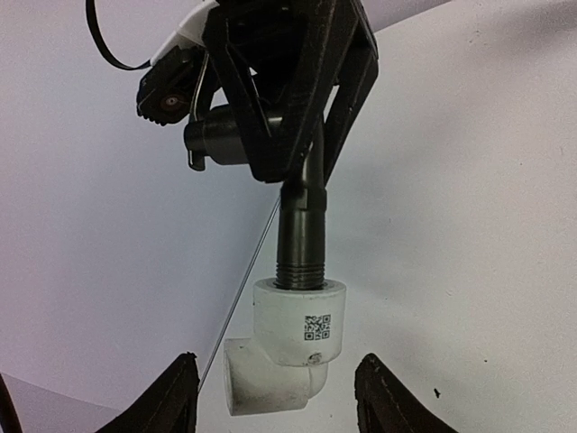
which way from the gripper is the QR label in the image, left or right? Right.
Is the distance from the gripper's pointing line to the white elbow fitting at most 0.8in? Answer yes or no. Yes.
